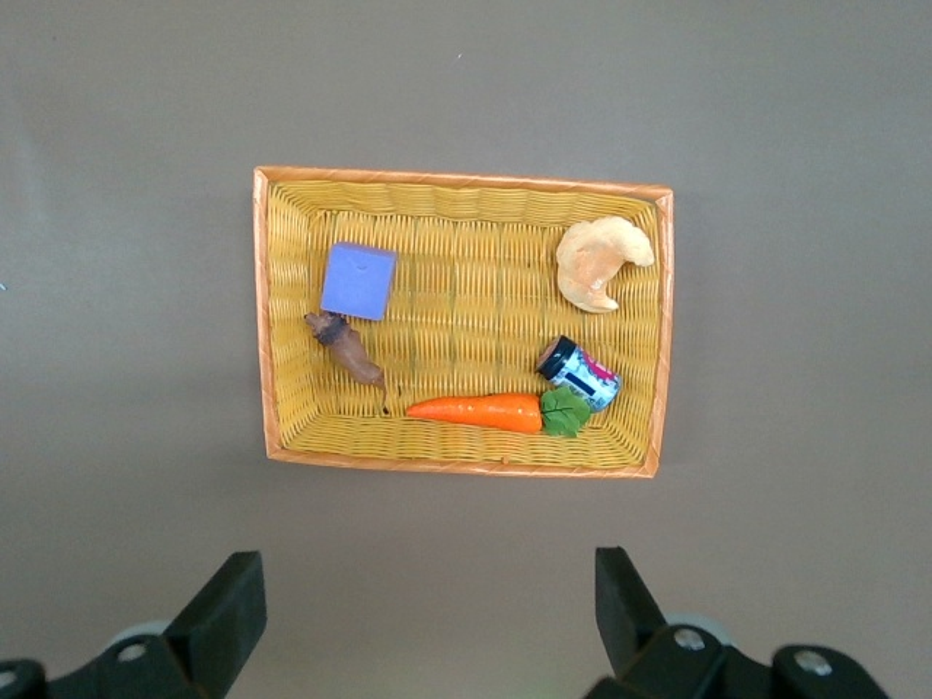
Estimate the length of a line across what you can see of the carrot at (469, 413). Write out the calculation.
Actual size ~ 14.2 cm
Opposite edges: (407, 413), (540, 413)
Size in pixels = 540 - 407 = 133 px
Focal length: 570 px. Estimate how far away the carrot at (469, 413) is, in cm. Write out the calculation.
Depth = focal length * actual size / size in pixels = 570 * 14.2 / 133 = 60.9 cm
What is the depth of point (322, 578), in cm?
64.2
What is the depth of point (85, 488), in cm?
62.7
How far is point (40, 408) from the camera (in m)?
0.615
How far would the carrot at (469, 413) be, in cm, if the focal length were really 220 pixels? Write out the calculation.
Depth = focal length * actual size / size in pixels = 220 * 14.2 / 133 = 23.5 cm
